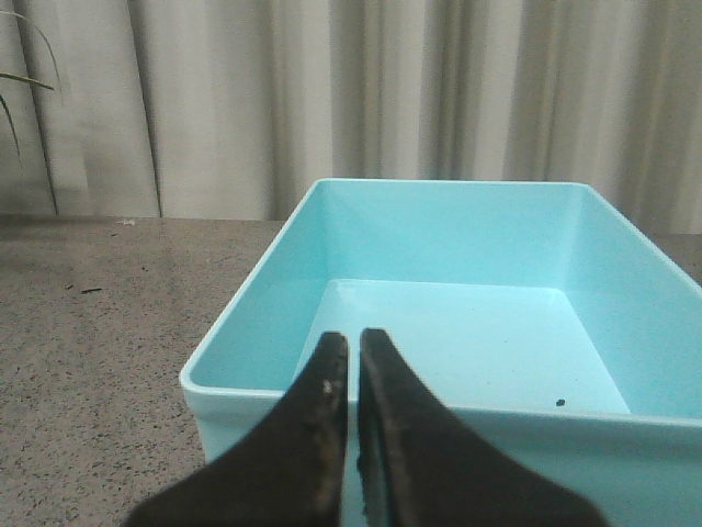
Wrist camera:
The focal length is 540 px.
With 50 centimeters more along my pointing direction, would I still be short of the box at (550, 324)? nope
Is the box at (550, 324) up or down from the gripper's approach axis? down
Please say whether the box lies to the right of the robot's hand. yep
